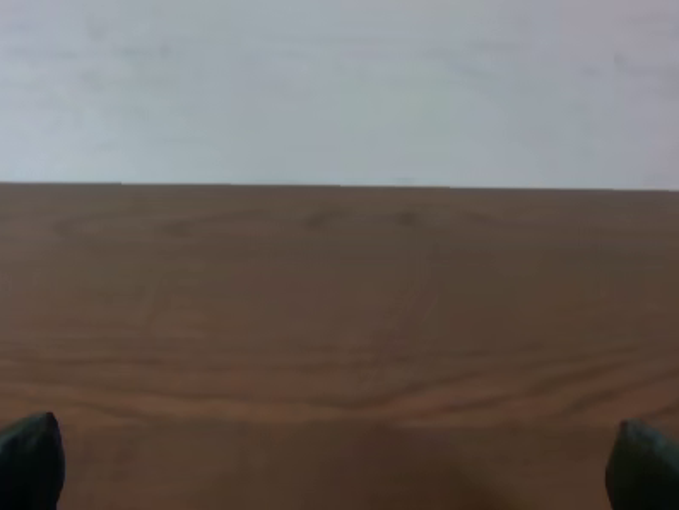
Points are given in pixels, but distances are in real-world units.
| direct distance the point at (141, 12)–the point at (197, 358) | 35.5 cm |
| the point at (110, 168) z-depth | 60.6 cm |
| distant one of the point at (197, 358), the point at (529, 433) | the point at (197, 358) |
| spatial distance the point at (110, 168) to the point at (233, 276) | 25.1 cm |
